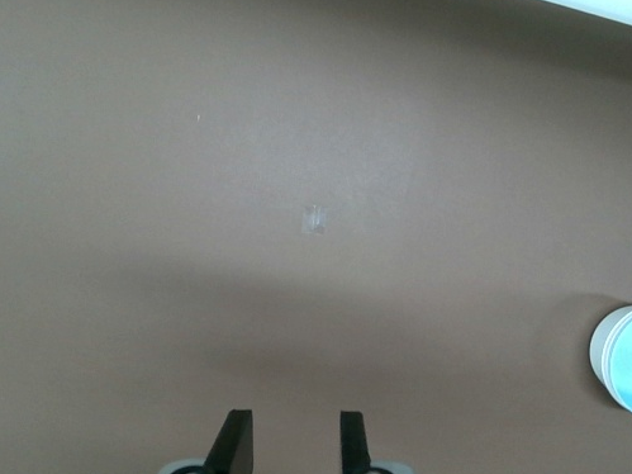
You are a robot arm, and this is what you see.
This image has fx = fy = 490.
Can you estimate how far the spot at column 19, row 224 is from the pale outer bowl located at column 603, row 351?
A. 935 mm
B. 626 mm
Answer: B
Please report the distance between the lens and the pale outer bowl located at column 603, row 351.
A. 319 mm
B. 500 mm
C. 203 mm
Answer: B
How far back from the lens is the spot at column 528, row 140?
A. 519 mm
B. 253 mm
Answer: A
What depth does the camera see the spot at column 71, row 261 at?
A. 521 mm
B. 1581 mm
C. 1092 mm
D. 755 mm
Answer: A
